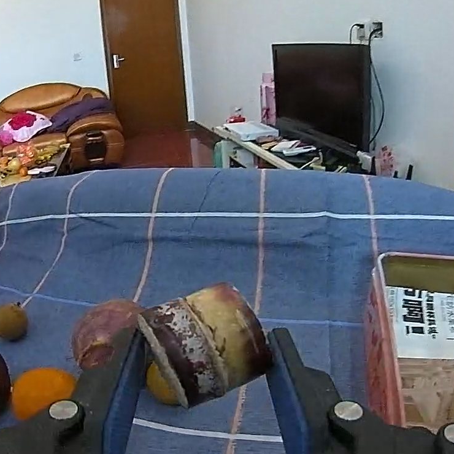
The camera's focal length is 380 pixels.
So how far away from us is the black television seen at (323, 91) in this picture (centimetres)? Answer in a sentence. The camera is 157.1 centimeters from the black television seen at (323, 91).
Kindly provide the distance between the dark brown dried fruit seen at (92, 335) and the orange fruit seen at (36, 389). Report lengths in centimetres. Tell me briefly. ~4.3 centimeters
